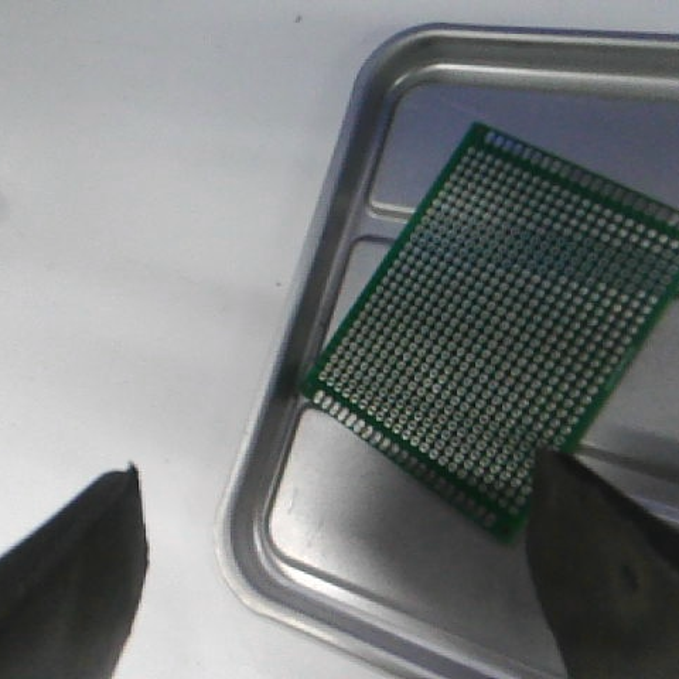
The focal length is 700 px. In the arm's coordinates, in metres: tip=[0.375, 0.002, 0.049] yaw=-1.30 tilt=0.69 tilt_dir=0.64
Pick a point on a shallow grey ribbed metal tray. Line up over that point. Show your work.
Shallow grey ribbed metal tray: at (337, 545)
Where the gripper would land: (399, 515)
Gap right in the image ≈ -0.015 m
Gap up in the image ≈ -0.006 m
Image right, in the arm's axes = (cos(yaw), sin(yaw)) = (cos(-1.30), sin(-1.30)) = (0.267, -0.964)
Image up, in the arm's axes = (-sin(yaw), cos(yaw)) = (0.964, 0.267)
Move = gap right × image right + gap up × image up = -0.015 × (0.267, -0.964) + (-0.006) × (0.964, 0.267) = (-0.010, 0.013) m
New position = tip + move = (0.375, 0.002) + (-0.010, 0.013) = (0.365, 0.015) m
Length of the move = √((-0.010)² + 0.013²) = 0.016 m
Already lined up (within 0.02 m)? 0.016 < 0.02, so yes
